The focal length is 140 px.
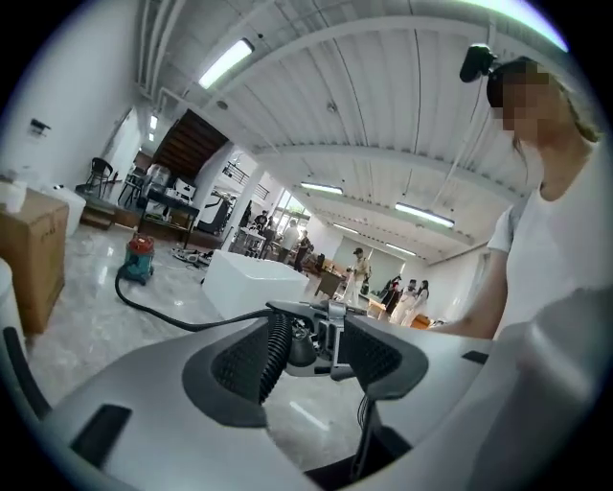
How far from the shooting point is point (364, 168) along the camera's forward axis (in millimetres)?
2452

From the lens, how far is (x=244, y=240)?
13.651 feet

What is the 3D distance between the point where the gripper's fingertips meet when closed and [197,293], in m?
1.935

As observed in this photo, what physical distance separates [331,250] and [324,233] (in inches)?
29.62

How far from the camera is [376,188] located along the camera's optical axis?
2858mm

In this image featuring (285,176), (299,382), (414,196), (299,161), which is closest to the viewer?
(299,382)

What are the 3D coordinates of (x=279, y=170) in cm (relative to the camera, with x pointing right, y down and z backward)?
(-78.9, -233.9, -404.6)

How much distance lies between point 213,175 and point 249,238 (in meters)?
2.019

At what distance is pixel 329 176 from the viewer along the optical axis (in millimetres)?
3352

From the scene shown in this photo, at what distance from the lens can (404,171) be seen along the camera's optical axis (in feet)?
6.456

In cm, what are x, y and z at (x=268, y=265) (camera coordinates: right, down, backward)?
(-56.0, 26.8, -216.9)

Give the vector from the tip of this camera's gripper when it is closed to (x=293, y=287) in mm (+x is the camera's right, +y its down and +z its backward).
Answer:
(-183, 535, -1997)

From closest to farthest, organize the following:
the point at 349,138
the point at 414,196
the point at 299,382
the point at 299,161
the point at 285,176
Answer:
the point at 299,382 → the point at 349,138 → the point at 414,196 → the point at 299,161 → the point at 285,176

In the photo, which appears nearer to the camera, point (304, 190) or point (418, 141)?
point (418, 141)

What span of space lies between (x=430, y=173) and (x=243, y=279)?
2.714 meters

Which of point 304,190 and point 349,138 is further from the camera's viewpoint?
point 304,190

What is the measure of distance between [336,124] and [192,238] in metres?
3.595

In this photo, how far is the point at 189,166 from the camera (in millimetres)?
3325

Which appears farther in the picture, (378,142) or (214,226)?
(214,226)

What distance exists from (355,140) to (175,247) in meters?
3.696

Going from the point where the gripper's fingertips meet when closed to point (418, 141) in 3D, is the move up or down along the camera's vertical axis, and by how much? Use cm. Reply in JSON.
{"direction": "up", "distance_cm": 143.1}

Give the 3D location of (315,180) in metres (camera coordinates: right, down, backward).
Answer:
(0.286, -1.875, -3.848)

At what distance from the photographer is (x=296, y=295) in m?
2.303

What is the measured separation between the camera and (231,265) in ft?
4.695

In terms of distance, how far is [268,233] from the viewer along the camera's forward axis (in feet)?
15.792

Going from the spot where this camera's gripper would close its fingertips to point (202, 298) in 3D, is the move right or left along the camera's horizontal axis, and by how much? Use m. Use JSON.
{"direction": "left", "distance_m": 1.207}

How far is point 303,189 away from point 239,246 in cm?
273.8
